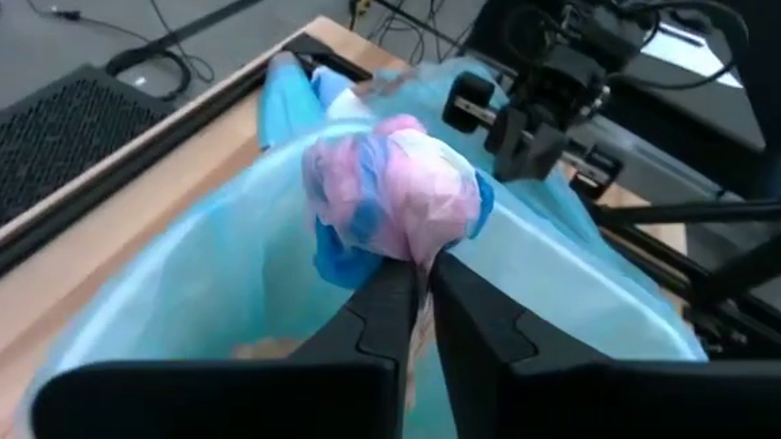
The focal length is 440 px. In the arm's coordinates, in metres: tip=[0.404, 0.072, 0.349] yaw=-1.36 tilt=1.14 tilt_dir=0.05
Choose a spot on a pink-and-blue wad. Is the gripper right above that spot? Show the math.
Pink-and-blue wad: at (395, 203)
Where the gripper would land: (425, 276)
Offset right in the image ~ -0.012 m
Offset up in the image ~ 0.010 m
Image right, in the arm's axes = (cos(yaw), sin(yaw)) = (cos(-1.36), sin(-1.36)) = (0.209, -0.978)
Image up, in the arm's axes = (-sin(yaw), cos(yaw)) = (0.978, 0.209)
Move = offset right * image right + offset up * image up = -0.012 * (0.209, -0.978) + 0.010 * (0.978, 0.209) = (0.007, 0.014) m
Goal = tip + move = (0.404, 0.072) + (0.007, 0.014) = (0.411, 0.086) m
Length of the move = sqrt(0.007**2 + 0.014**2) = 0.016 m
Lined up (within 0.02 m)? 0.016 < 0.02, so yes
